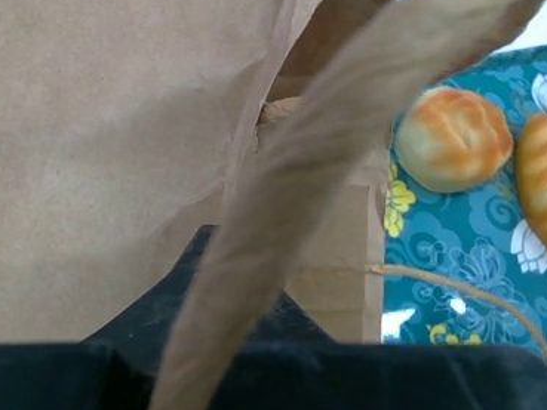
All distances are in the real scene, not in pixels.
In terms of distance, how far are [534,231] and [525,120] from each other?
0.10 metres

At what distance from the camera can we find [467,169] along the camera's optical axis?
39.3 centimetres

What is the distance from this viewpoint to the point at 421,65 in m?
0.05

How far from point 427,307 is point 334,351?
0.37 m

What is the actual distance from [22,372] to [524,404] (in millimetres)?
29

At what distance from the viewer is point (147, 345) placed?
77 mm

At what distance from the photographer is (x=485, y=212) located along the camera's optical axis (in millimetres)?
428

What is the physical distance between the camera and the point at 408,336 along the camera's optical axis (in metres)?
0.38

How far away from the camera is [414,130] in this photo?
402 millimetres

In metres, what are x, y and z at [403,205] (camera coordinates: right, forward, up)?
(0.092, 0.414, 0.000)

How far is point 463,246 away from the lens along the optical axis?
0.41m

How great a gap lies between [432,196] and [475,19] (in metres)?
0.39

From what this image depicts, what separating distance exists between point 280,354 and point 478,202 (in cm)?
42.1

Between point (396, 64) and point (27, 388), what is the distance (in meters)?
0.04

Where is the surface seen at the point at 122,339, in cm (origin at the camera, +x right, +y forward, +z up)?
(-2.1, 7.9, -1.8)

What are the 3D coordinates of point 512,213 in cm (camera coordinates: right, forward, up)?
(17.5, 43.2, -0.6)

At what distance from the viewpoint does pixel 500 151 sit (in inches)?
15.79

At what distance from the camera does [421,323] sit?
38.5 cm
